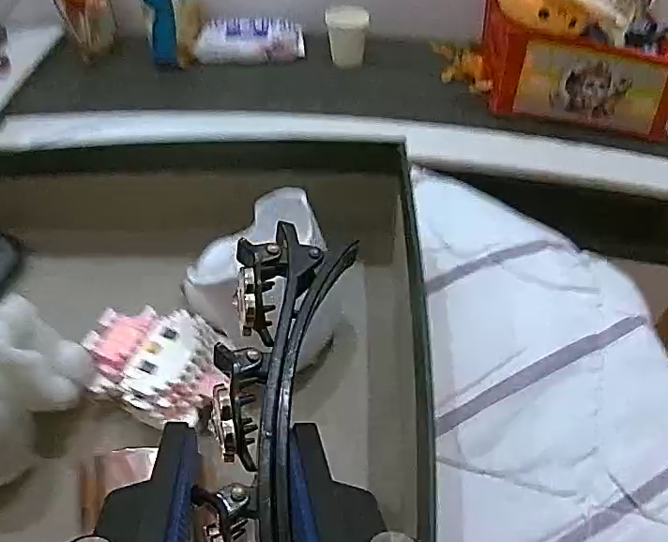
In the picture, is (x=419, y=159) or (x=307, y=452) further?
(x=419, y=159)

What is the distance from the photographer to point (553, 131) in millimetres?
878

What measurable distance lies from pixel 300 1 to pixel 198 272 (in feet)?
3.17

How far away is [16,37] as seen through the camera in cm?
102.4

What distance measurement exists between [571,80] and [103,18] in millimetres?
840

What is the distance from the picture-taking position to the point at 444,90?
0.94 metres

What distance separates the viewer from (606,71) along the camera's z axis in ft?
2.65

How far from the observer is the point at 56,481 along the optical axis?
193mm

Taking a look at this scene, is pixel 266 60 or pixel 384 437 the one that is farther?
pixel 266 60

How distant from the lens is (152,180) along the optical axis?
0.25 metres

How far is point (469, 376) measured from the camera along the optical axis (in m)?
0.23

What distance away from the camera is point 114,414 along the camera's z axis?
212 mm

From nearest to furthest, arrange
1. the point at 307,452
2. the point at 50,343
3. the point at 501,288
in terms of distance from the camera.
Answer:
the point at 307,452, the point at 50,343, the point at 501,288

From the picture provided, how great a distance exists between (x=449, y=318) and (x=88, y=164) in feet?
0.58

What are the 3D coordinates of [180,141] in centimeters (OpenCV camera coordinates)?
(-6.5, -5.7, 24.0)

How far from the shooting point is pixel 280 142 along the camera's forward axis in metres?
0.24

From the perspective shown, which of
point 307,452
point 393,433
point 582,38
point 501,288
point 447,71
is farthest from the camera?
point 447,71

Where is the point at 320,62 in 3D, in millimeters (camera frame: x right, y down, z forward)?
(-15, -371, 985)

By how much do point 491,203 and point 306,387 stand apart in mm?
149

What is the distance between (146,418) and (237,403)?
0.09 m

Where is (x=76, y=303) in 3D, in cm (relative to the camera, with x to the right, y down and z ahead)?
(-11.8, 1.4, 24.7)

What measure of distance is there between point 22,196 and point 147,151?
74 mm
